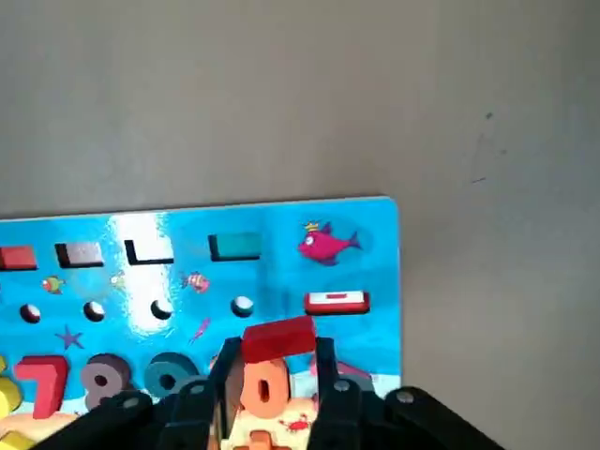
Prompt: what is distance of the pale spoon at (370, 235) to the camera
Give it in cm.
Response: no pale spoon in view

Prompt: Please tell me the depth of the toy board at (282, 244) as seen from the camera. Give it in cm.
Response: 17.7 centimetres

